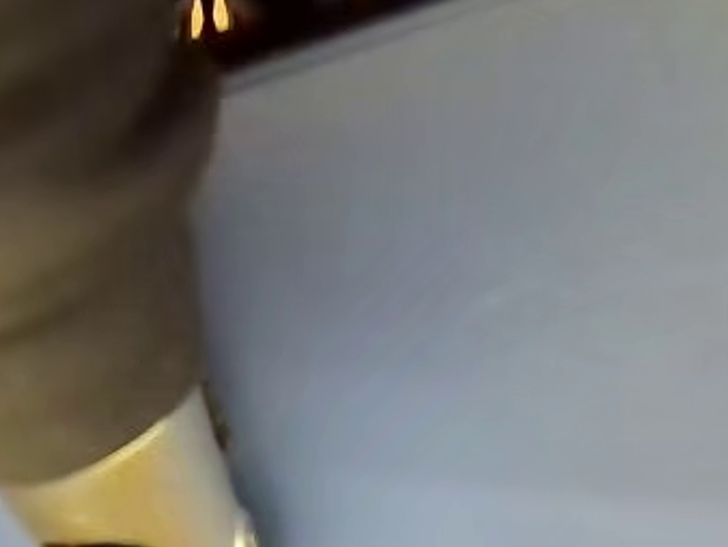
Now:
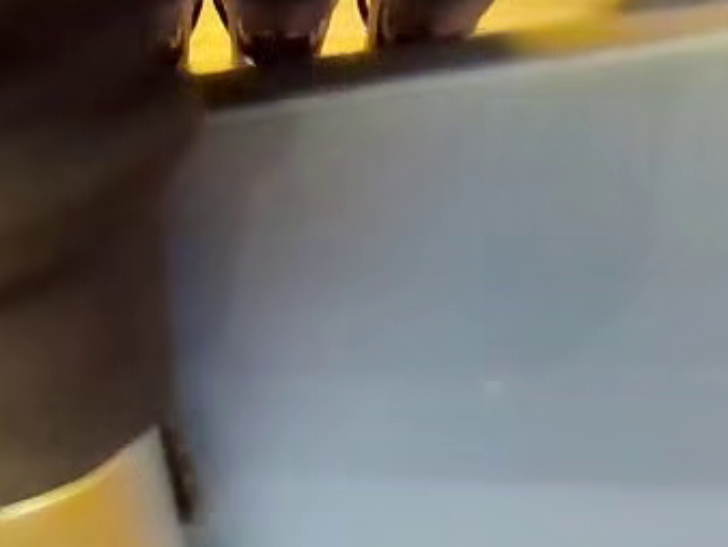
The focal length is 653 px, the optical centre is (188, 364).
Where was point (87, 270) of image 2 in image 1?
on the gripper
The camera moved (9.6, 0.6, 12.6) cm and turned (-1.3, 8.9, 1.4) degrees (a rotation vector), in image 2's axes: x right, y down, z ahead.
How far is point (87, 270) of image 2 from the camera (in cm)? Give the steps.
Match in image 1: it moves with the camera, so can't triangulate
Depth by eye ≈ 5.7 cm
